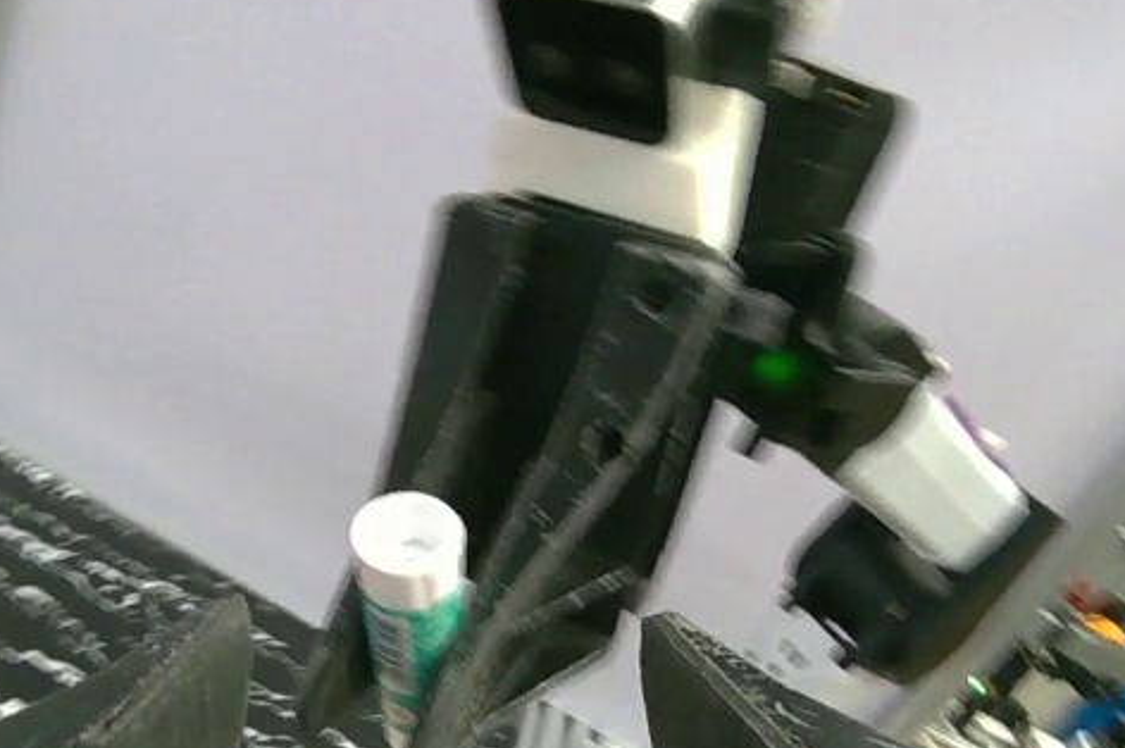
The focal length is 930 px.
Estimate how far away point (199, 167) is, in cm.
81.7
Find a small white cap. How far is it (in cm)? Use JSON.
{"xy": [406, 534], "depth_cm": 17.3}
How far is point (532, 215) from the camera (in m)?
0.210
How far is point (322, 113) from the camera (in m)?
0.778
